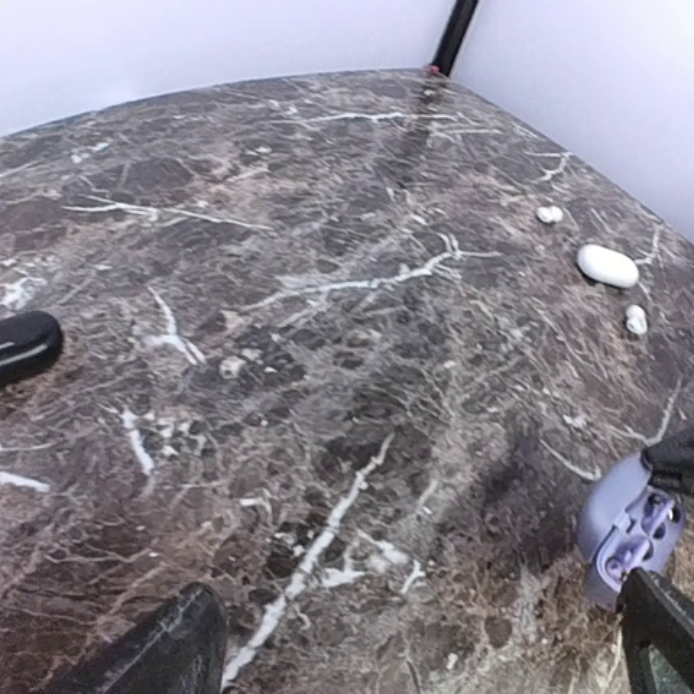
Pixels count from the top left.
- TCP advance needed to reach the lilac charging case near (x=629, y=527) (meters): 0.078
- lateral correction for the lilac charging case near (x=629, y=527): right
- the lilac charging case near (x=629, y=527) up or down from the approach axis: down
